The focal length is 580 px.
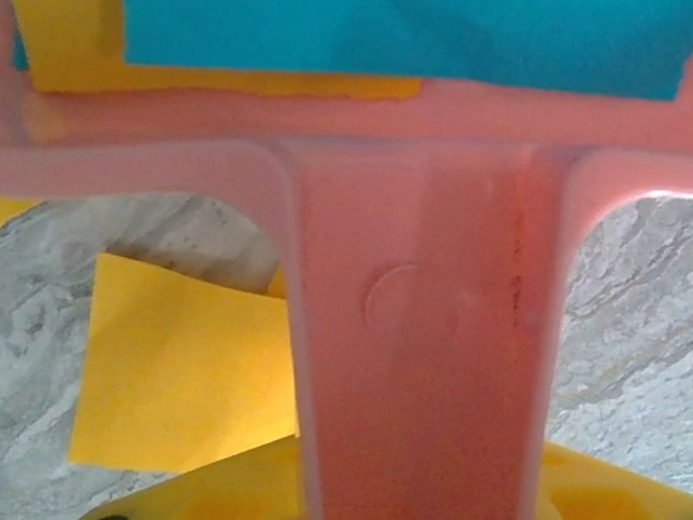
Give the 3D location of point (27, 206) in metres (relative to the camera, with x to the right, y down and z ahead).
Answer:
(-0.053, -0.009, 0.101)

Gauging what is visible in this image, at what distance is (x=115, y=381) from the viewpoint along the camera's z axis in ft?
0.392

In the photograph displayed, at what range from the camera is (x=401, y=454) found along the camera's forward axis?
62mm

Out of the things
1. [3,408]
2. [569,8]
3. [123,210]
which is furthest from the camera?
[3,408]

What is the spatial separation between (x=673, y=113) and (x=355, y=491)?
6.3 centimetres

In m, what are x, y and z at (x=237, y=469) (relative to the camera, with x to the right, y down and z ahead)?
(-0.014, 0.027, 0.076)

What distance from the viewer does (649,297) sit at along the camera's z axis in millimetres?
118

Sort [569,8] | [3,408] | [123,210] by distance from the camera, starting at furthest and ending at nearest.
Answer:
[3,408], [123,210], [569,8]

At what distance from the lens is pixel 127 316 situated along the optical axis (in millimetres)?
112

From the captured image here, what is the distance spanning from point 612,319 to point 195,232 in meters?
0.087

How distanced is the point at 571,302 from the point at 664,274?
0.021 meters

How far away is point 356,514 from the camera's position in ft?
0.209

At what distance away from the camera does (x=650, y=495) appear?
0.065m

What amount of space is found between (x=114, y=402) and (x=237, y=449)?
0.027 metres

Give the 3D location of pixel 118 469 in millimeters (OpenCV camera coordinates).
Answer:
(-50, 46, 133)

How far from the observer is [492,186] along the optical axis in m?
0.052

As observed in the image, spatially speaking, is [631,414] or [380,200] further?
[631,414]

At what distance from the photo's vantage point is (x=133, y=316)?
0.112 m

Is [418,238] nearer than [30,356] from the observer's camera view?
Yes

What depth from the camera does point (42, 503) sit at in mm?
137

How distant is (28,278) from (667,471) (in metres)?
0.157

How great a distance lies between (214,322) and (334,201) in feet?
0.219

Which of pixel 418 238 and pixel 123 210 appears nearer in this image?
pixel 418 238
